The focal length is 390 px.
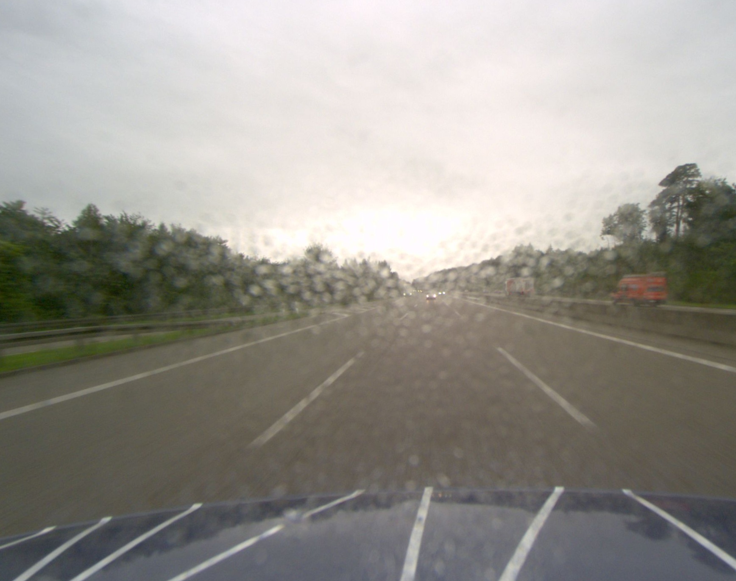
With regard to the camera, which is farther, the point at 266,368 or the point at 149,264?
the point at 149,264

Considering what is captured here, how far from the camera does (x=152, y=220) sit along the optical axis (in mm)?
61143

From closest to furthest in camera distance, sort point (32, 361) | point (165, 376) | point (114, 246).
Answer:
point (165, 376)
point (32, 361)
point (114, 246)

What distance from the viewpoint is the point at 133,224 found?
5182cm

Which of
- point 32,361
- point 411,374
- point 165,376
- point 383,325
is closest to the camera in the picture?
point 411,374

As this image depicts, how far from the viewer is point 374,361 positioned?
9.43 m

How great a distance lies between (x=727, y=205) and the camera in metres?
57.9

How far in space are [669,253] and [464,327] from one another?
226 feet

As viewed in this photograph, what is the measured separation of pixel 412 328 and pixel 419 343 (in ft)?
16.9

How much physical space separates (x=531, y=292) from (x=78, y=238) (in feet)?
222

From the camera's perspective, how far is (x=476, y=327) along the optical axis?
15918mm

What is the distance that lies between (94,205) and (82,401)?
52721 mm

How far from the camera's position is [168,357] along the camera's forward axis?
11858mm

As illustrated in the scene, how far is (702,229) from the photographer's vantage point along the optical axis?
6592 cm

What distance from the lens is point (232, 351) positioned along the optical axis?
12.3m

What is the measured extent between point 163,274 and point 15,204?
12991 mm

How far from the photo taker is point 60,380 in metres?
9.18

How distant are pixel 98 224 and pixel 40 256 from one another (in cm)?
1498

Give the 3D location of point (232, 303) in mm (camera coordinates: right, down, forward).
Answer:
(-12653, 1346, 40569)

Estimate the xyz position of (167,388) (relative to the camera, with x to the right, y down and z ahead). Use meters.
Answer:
(-3.58, 1.81, 7.82)

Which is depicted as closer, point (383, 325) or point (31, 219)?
point (383, 325)

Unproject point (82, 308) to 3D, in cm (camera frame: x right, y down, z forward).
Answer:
(-2460, 167, 3890)

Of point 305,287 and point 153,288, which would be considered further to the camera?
point 305,287
